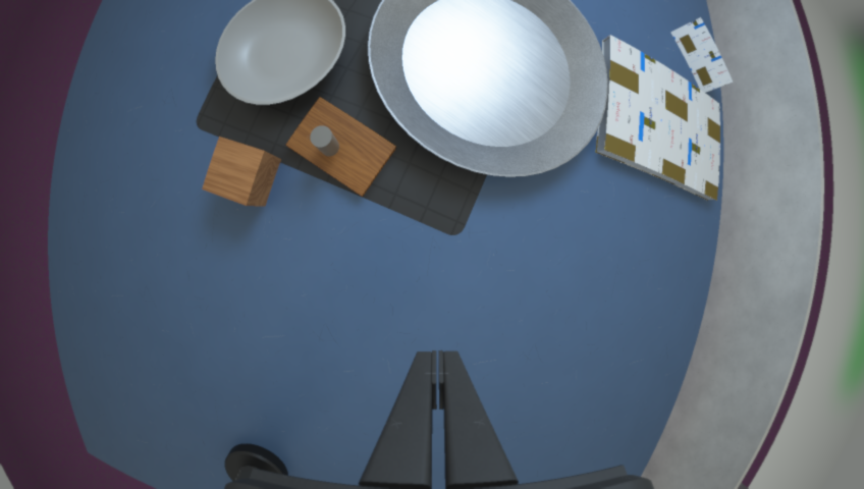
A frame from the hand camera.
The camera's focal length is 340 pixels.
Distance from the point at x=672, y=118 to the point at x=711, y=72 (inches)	6
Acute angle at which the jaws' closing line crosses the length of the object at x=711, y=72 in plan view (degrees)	60
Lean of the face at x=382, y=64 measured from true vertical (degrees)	48
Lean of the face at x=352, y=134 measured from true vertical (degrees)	90
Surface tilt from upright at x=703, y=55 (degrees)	27
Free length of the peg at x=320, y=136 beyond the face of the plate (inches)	2
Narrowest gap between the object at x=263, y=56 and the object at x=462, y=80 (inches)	1
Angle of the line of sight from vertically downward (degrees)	10
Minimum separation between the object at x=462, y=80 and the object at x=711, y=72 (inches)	9
